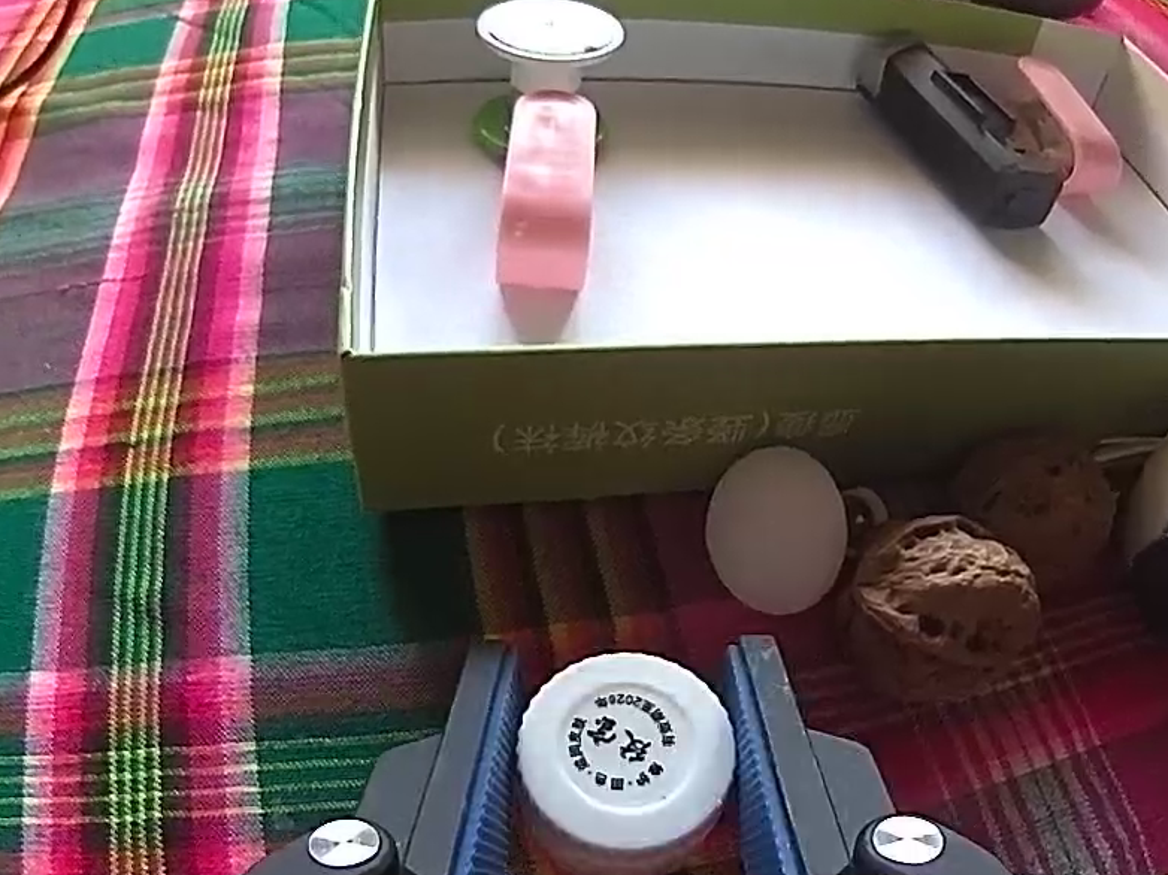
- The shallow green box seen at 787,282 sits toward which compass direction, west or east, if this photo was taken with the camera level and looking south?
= west
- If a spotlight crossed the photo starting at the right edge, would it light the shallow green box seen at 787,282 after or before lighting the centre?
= before
